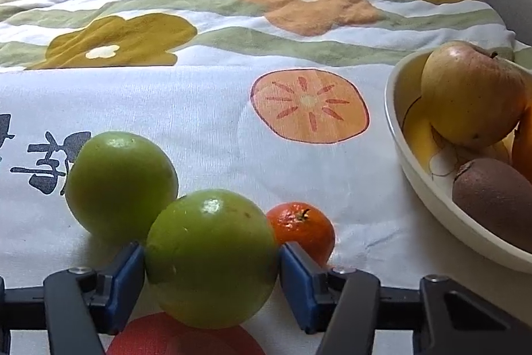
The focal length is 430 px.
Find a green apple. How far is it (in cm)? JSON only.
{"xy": [212, 259], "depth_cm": 12.8}
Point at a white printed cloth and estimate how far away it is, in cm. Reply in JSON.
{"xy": [214, 118], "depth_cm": 27.7}
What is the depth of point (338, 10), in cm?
76.5
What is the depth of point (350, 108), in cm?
28.6
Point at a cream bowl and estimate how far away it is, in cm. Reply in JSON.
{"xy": [484, 239], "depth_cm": 16.9}
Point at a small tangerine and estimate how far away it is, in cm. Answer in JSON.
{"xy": [303, 230], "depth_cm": 18.5}
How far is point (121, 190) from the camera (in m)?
0.189
